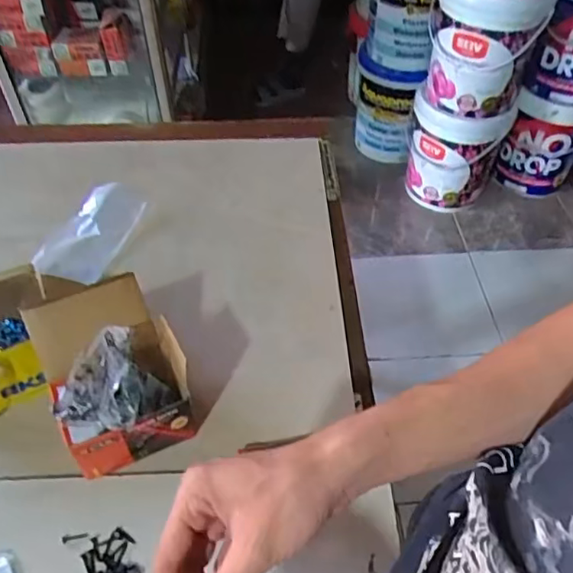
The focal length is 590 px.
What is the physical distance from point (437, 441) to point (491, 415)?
1.41 inches

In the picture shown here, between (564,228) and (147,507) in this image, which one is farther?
(564,228)

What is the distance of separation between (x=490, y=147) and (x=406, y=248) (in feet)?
1.379

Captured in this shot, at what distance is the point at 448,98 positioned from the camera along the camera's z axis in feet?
5.687

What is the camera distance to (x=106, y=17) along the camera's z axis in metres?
1.437

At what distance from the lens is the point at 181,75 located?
2.227 m

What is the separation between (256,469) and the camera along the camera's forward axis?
32.2 centimetres

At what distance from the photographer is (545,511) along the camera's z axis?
261 millimetres

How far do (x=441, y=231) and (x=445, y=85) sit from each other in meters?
0.528

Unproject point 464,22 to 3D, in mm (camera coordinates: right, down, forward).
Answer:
(474, -704, 1559)

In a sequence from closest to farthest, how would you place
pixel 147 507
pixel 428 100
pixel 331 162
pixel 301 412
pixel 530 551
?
pixel 530 551, pixel 147 507, pixel 301 412, pixel 331 162, pixel 428 100

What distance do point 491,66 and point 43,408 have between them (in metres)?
1.490

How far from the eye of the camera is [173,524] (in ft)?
1.060

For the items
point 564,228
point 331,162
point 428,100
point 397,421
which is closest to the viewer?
point 397,421

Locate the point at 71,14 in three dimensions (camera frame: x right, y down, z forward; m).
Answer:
(-0.503, -0.635, 1.384)

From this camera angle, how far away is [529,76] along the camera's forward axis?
5.714 ft

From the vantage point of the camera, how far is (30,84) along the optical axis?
58.26 inches

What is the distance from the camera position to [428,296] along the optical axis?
1.764 meters

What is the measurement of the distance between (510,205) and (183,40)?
139.4 cm

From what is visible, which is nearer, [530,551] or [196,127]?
[530,551]

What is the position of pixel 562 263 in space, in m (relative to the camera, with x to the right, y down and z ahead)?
(0.891, -0.075, 1.874)

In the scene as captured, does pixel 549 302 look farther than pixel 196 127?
Yes

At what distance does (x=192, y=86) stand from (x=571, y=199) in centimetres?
144.9
